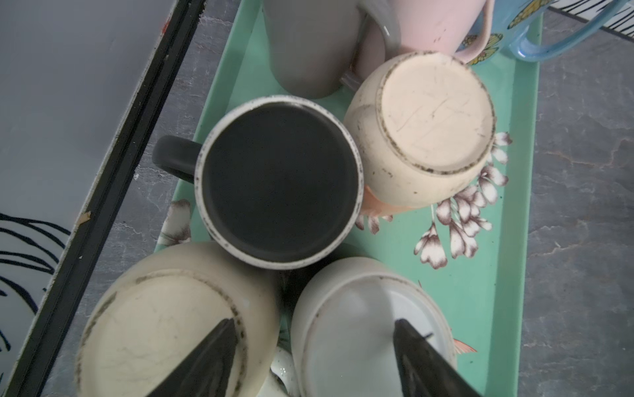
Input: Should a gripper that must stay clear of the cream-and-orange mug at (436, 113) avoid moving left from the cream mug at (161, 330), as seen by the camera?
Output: No.
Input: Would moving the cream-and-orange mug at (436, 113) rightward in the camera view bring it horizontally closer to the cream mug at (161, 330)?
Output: No.
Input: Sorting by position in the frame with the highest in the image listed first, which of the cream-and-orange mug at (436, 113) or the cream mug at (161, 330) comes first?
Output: The cream-and-orange mug.
